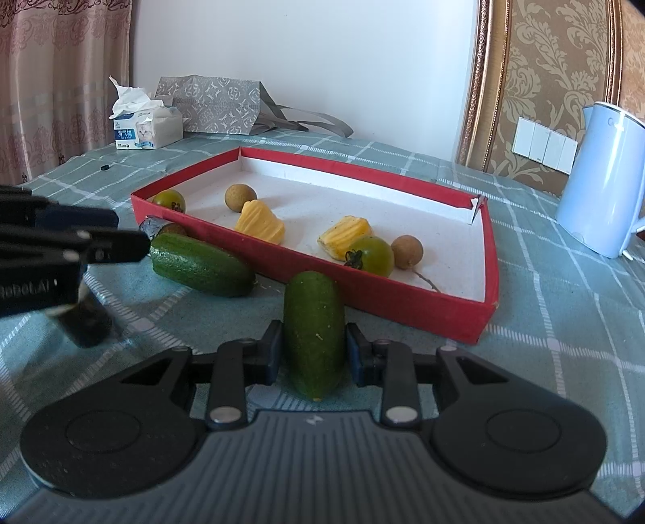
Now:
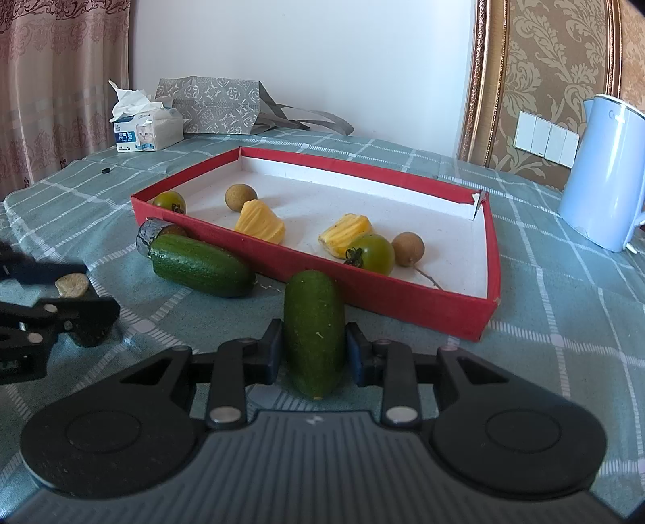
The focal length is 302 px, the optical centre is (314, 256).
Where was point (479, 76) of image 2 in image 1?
[479, 81]
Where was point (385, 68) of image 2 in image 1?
[385, 71]
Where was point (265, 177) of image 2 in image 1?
[265, 177]
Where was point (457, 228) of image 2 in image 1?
[455, 232]
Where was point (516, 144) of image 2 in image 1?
[515, 149]
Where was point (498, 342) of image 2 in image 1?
[495, 345]
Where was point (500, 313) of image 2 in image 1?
[497, 317]
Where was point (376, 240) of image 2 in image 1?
[376, 243]
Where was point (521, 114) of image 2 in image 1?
[520, 119]
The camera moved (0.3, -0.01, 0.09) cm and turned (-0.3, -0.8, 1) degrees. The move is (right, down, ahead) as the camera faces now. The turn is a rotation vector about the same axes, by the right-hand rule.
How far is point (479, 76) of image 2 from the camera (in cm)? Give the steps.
Match in image 1: (479, 81)
Lens distortion: too large to triangulate
Estimated depth ≈ 49.7 cm
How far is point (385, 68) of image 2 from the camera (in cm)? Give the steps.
Match in image 1: (385, 71)
Lens distortion: too large to triangulate
Estimated depth ≈ 65.6 cm
